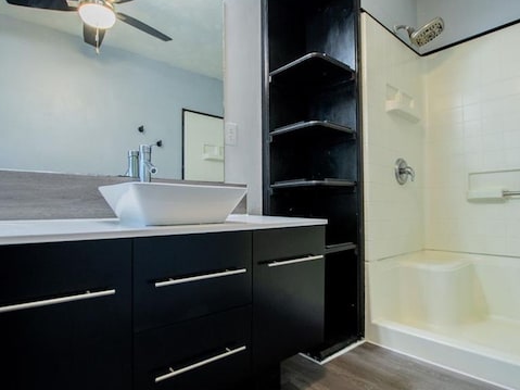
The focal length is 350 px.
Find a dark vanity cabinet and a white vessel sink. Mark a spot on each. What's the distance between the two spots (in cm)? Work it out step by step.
Dark vanity cabinet: at (190, 316), depth ≈ 103.4 cm
White vessel sink: at (170, 202), depth ≈ 103.3 cm
Offset in the image plane ≈ 33.9 cm
Depth offset = 103.4 − 103.3 = 0.1 cm
Straight-line distance = √(offset in the image plane² + depth offset²) = √(33.9² + 0.1²) = 33.9 cm
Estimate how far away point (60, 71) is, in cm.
126.9
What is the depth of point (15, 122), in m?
1.18
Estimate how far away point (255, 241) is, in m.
1.20
